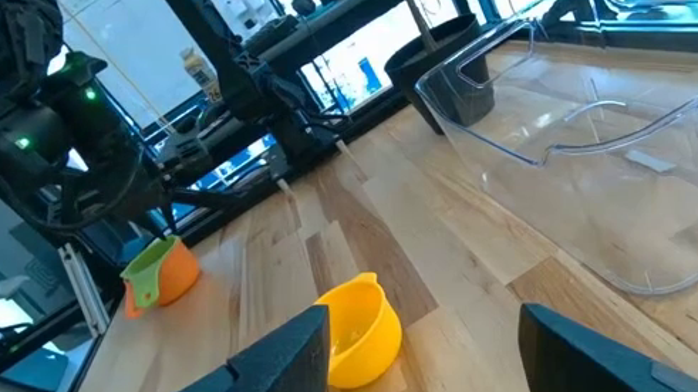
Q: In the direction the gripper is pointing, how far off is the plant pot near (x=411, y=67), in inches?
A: About 17 in along the axis.
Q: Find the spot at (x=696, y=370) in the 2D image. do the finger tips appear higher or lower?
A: The finger tips are higher in the 2D image.
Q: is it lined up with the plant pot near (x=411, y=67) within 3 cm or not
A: Nope.
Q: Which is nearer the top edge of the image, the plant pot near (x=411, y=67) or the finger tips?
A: The plant pot near (x=411, y=67) is closer to the top edge than the finger tips.
